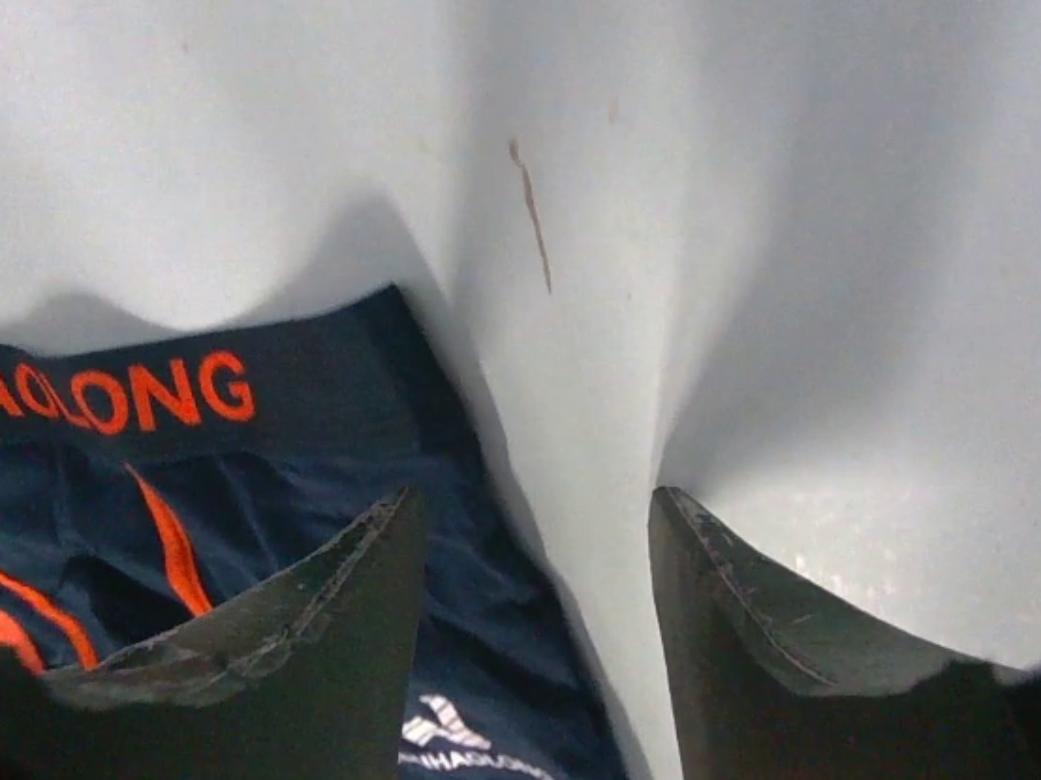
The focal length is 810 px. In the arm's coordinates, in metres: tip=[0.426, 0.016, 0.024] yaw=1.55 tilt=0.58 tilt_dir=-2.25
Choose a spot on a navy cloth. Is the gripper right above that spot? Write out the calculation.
Navy cloth: pixel (265, 425)
Where the gripper would land: (563, 472)
Error right in the image ≈ -0.070 m
Error up in the image ≈ -0.004 m
Image right, in the arm's axes = (cos(yaw), sin(yaw)) = (cos(1.55), sin(1.55)) = (0.021, 1.000)
Image up, in the arm's axes = (-sin(yaw), cos(yaw)) = (-1.000, 0.021)
Move = error right × image right + error up × image up = -0.070 × (0.021, 1.000) + (-0.004) × (-1.000, 0.021) = (0.003, -0.070) m
Goal = tip + move = (0.426, 0.016) + (0.003, -0.070) = (0.429, -0.054) m
Length of the move = √(0.003² + (-0.070)²) = 0.070 m
Lined up (within 0.02 m)? 0.070 ≥ 0.02, so no
